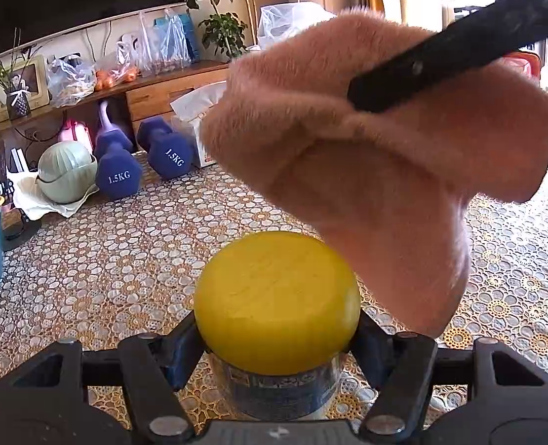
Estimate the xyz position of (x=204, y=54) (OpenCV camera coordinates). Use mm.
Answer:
(-363, -878, 1768)

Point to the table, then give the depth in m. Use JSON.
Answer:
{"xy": [109, 265], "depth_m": 0.338}

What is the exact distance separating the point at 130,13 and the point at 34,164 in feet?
2.99

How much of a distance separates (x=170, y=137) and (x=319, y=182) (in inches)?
14.26

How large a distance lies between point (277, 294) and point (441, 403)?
0.482 feet

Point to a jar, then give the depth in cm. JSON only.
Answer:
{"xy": [277, 373], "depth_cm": 10.6}

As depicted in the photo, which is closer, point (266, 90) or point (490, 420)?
point (490, 420)

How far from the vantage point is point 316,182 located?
0.549 feet

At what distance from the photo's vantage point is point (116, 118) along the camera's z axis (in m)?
1.57

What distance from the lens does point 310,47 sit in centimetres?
15.9

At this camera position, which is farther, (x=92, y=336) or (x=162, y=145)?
(x=162, y=145)

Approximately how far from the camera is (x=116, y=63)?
59.48 inches

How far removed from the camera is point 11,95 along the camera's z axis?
1350 mm

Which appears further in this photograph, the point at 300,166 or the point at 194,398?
the point at 194,398

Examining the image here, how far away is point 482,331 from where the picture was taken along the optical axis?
0.22 metres

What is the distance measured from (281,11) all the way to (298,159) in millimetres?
434

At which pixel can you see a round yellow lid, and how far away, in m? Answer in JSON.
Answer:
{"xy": [277, 294], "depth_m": 0.114}

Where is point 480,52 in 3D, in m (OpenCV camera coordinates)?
(0.064, -0.054, 0.094)

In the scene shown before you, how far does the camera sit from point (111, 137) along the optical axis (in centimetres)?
54.2

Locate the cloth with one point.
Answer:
[379, 156]

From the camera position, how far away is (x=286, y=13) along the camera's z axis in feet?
1.61
